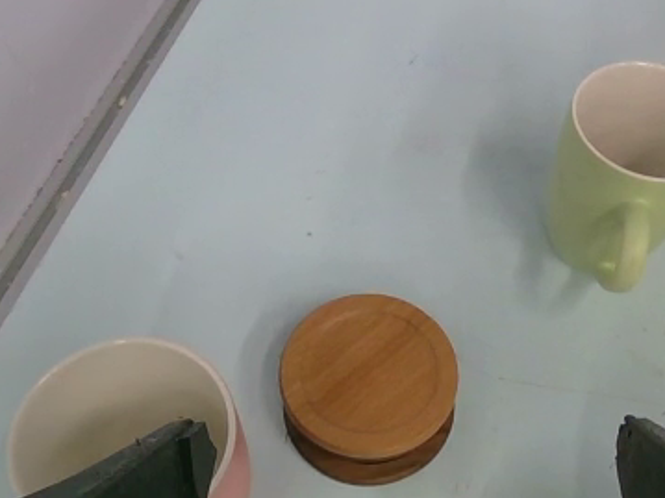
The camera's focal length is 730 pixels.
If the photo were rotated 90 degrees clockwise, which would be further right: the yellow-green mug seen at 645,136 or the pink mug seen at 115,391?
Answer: the yellow-green mug
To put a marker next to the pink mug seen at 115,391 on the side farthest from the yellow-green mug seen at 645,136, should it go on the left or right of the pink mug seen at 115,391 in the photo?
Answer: left
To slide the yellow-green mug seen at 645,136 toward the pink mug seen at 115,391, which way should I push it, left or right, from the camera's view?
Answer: left
